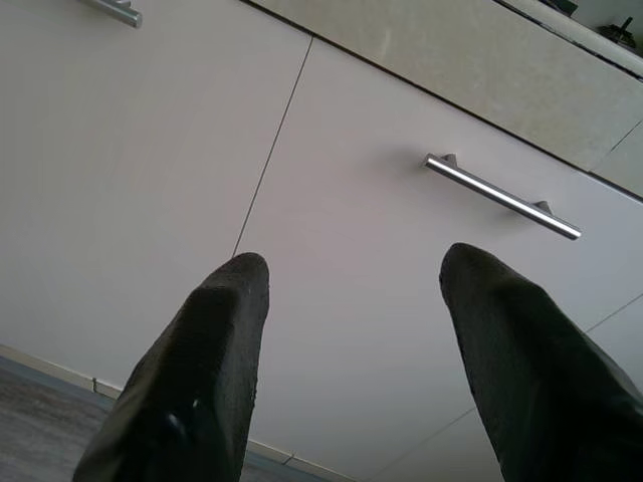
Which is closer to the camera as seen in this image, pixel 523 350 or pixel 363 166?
pixel 523 350

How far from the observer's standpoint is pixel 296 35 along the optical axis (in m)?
0.31

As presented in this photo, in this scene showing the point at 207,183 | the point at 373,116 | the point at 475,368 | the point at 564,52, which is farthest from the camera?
the point at 207,183

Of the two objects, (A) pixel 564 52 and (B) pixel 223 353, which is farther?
(A) pixel 564 52

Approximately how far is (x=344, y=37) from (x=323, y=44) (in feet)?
0.06

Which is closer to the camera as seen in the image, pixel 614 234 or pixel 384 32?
pixel 384 32

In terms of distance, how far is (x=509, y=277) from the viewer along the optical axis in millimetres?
79

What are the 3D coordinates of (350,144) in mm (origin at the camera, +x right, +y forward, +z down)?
(26, 359, -81)

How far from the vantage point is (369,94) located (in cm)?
33.0

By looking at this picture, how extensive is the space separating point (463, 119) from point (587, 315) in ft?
0.82

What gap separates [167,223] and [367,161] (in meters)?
0.24

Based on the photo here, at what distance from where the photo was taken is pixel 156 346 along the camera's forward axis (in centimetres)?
6.3

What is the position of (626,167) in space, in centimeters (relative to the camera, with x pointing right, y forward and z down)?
(24.2, 32.0, -5.4)

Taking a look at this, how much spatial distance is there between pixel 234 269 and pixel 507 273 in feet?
0.18

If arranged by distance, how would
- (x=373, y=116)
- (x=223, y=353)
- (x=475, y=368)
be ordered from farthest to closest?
(x=373, y=116)
(x=475, y=368)
(x=223, y=353)

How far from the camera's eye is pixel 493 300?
0.07 m

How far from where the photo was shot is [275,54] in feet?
1.07

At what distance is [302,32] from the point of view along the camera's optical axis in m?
0.31

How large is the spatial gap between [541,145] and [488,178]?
48 mm

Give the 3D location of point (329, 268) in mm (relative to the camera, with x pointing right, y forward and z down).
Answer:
(9, 451, 36)

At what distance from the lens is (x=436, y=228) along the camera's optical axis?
0.39 meters

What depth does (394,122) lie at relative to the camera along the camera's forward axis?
339 millimetres

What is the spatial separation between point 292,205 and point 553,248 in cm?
24.9
